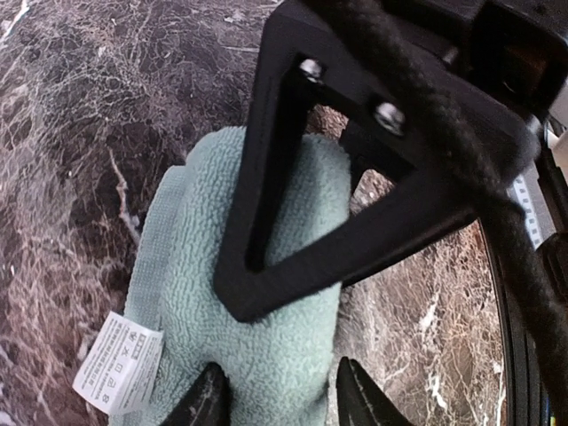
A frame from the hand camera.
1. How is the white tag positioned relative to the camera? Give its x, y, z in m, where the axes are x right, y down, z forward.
[-0.049, 0.050, 0.075]
